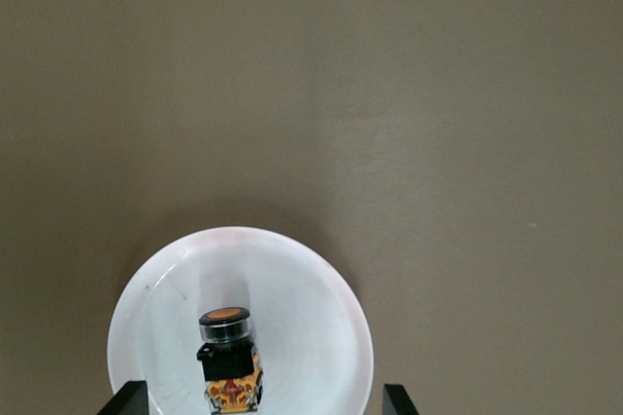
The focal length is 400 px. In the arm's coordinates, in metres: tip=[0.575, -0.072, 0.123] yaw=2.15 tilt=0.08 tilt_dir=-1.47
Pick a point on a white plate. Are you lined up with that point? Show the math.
White plate: at (312, 337)
Spot straight below the gripper: (289, 320)
Error right in the image ≈ 0.015 m
Error up in the image ≈ -0.012 m
Image right, in the arm's axes = (cos(yaw), sin(yaw)) = (cos(2.15), sin(2.15)) = (-0.547, 0.837)
Image up, in the arm's axes = (-sin(yaw), cos(yaw)) = (-0.837, -0.547)
Move = error right × image right + error up × image up = 0.015 × (-0.547, 0.837) + (-0.012) × (-0.837, -0.547) = (0.002, 0.019) m
New position = tip + move = (0.575, -0.072) + (0.002, 0.019) = (0.577, -0.053) m
Distance to move = √(0.002² + 0.019²) = 0.019 m
Lined up (within 0.02 m)? 0.019 < 0.02, so yes
